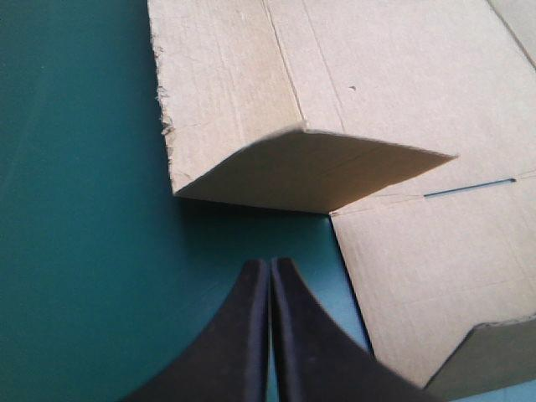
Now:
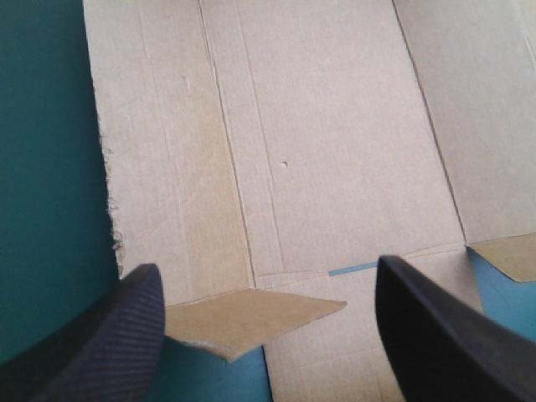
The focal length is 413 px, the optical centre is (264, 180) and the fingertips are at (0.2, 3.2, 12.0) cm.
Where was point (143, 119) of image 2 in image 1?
[196, 31]
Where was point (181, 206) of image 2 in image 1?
[238, 109]
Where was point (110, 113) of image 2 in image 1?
[162, 21]
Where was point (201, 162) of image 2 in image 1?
[258, 78]
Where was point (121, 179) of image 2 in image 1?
[172, 73]
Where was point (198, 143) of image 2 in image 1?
[255, 63]
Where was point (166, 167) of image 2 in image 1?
[220, 73]
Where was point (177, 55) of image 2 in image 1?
out of view
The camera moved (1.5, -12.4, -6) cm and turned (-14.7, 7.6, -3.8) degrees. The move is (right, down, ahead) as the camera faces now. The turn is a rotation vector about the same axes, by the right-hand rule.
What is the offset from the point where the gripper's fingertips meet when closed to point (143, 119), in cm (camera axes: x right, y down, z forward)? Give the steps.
In image 1: (196, 31)
Lens distortion: small
With the camera's turn undone = (196, 31) rotated by (14.7, -7.6, 3.8) degrees = (139, -119)
Parallax in y = -119 - 119 = -238 px
Pixels from centre = -119 - 180 = -299 px
Depth = (focal length * move down - pixels from centre * move ahead) / parallax = (413 * (-12.4) - (-299) * (-6)) / (-238) = (-5121.2 - 1794) / (-238) = -6915.2 / (-238) = 29.1 cm
Right of the camera = (x - centre x) * depth / focal length = (143 - 264) * 29.1 / 413 = -8.5 cm
Down from the camera = (y - centre y) * depth / focal length = (119 - 180) * 29.1 / 413 = -4.3 cm
Offset = (right, down, depth) - fingertips = (-8.5, -4.3, 29.1) - (0.2, 3.2, 12.0) = (-8.7, -7.5, 17.1) cm
Between the fingers? no
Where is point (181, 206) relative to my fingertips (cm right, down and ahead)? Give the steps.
In image 1: (238, 109)
Lens distortion: small
With the camera's turn undone = (238, 109) rotated by (14.7, -7.6, 3.8) degrees = (186, -14)
Parallax in y = -14 - 206 = -220 px
Pixels from centre = -14 - 180 = -194 px
Depth = (focal length * move down - pixels from centre * move ahead) / parallax = (413 * (-12.4) - (-194) * (-6)) / (-220) = (-5121.2 - 1164) / (-220) = -6285.2 / (-220) = 28.6 cm
Right of the camera = (x - centre x) * depth / focal length = (181 - 264) * 28.6 / 413 = -5.7 cm
Down from the camera = (y - centre y) * depth / focal length = (206 - 180) * 28.6 / 413 = 1.8 cm
Offset = (right, down, depth) - fingertips = (-5.7, 1.8, 28.6) - (0.2, 3.2, 12.0) = (-5.9, -1.4, 16.6) cm
Between the fingers? no
